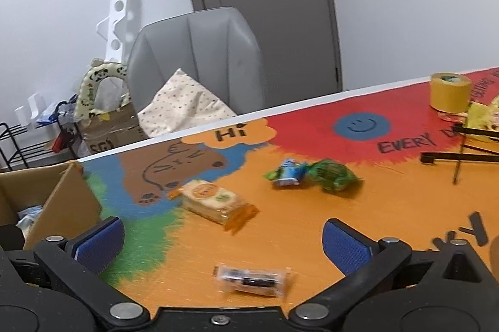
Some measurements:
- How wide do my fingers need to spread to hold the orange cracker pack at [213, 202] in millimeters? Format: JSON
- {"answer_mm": 41}
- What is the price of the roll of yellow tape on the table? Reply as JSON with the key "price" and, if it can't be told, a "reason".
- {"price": null, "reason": "The photo does not show what the tape cost."}
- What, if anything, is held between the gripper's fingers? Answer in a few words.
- Nothing at all.
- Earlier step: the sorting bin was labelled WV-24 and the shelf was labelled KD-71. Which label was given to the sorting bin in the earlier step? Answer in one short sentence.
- The sorting bin was labelled WV-24.
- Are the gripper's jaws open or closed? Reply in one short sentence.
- The gripper's jaws are open.
